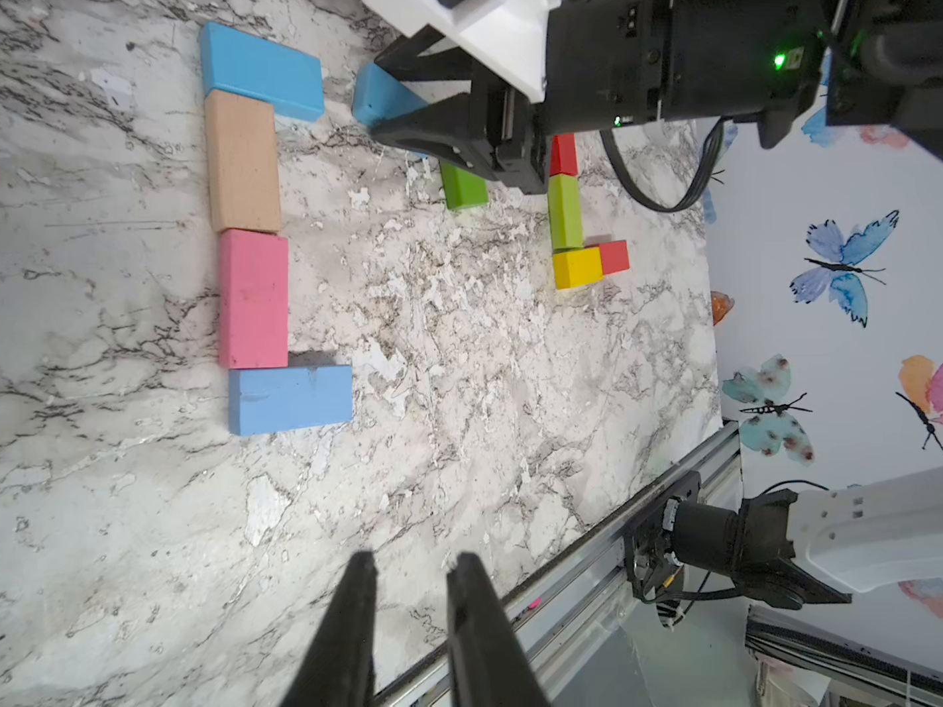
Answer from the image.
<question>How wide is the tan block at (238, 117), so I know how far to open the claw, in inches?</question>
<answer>The real-world width of the tan block at (238, 117) is close to 1.3 in.</answer>
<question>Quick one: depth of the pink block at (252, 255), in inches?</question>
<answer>The distance between the lens and the pink block at (252, 255) is 8.3 in.</answer>
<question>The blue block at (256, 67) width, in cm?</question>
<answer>The real width of the blue block at (256, 67) is roughly 3.0 cm.</answer>
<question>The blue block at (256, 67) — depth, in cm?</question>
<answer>Seen from the camera, the blue block at (256, 67) lies at a depth of 22.0 cm.</answer>
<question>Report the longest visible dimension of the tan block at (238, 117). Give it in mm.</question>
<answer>A ruler laid along the tan block at (238, 117) would read about 61 mm.</answer>
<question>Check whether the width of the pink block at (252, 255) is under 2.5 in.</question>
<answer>Yes.</answer>
